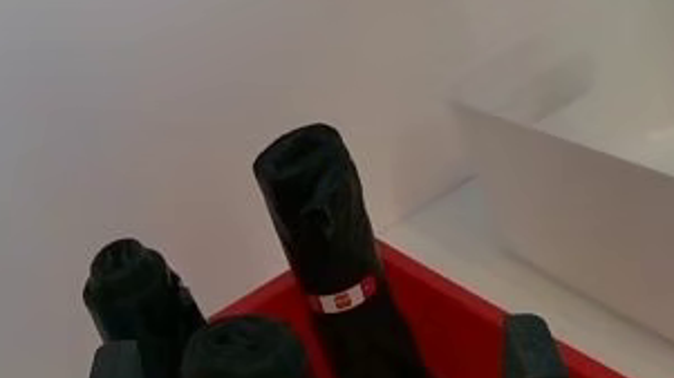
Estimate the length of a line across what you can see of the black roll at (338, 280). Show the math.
Real size ≈ 3.9 cm
Opposite edges: (306, 292), (382, 264)
Size in pixels = √((382 - 306)² + (292 - 264)²) = 81 px
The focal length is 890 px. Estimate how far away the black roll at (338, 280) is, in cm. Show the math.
Depth = focal length × real size / size in pixels = 890 × 3.9 / 81 = 42.9 cm
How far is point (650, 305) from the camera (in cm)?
45.0
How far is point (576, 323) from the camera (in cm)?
48.9
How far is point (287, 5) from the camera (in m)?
0.564
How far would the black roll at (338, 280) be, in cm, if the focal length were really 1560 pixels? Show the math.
Depth = focal length × real size / size in pixels = 1560 × 3.9 / 81 = 75.1 cm
